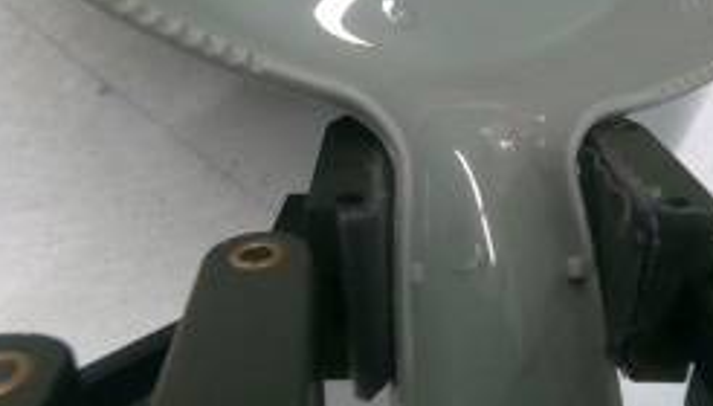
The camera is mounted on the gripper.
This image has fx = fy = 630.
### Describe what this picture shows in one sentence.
A shiny grey-green object with a wide, ridged-edged upper part and a handle sits between two dark gripper jaws, above a pale surface.

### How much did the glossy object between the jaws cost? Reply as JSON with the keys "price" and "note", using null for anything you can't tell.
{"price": null, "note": "The photo doesn't show what the object cost."}

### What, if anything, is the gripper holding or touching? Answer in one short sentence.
The gripper's jaws are on either side of the handle of a glossy grey-green object.

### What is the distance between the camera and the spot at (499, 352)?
0.082 m.

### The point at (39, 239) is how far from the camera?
0.125 m.

